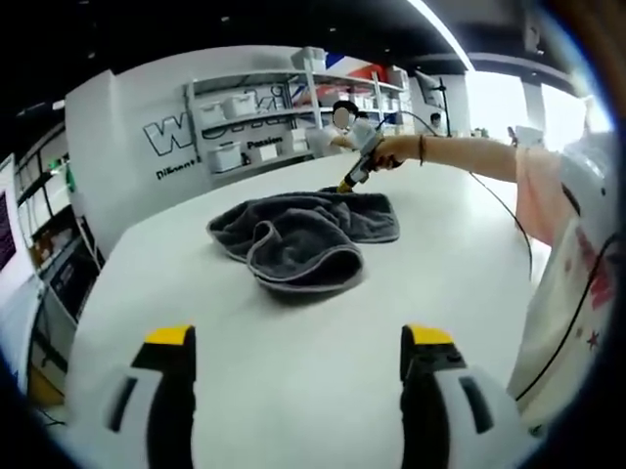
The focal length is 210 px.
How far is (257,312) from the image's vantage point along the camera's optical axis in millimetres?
242

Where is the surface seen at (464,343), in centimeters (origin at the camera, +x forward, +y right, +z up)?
(14.3, 16.1, -11.2)

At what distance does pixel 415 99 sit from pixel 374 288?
568.9 centimetres

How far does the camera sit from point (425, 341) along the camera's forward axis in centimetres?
7.9

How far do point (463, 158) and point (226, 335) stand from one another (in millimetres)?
532

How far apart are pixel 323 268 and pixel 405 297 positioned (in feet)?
0.372

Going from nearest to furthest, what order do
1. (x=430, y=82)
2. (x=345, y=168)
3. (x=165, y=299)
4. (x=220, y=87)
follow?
(x=165, y=299), (x=345, y=168), (x=430, y=82), (x=220, y=87)

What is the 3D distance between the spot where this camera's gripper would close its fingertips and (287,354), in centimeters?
9.5

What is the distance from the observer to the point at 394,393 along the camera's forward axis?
0.411 feet

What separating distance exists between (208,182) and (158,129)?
965mm

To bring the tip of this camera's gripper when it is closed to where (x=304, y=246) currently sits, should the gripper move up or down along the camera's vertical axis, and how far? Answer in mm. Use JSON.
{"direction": "up", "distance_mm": 32}

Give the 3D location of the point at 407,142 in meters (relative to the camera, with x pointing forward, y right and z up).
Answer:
(0.397, 0.229, 0.211)

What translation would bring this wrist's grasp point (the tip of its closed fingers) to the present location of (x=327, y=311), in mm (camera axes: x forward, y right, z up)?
(105, 26, -40)

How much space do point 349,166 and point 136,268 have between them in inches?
37.62

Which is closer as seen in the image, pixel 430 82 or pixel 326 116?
pixel 430 82

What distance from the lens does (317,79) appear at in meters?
2.469

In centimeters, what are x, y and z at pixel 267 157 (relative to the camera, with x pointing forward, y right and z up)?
(234.3, -48.2, 92.9)

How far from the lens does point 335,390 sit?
141mm

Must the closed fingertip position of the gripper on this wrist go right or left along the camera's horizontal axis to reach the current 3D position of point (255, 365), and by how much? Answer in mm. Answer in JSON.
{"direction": "left", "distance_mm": 50}

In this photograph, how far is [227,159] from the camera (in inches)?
80.09

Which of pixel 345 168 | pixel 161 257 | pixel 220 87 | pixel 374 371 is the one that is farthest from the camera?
pixel 220 87

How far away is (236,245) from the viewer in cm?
38.0

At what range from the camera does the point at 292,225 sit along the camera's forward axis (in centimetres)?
34.2

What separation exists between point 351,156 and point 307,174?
19.46 inches

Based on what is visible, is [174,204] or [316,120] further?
[316,120]

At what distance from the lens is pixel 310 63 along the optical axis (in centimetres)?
207.8

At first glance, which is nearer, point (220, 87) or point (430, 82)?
point (430, 82)
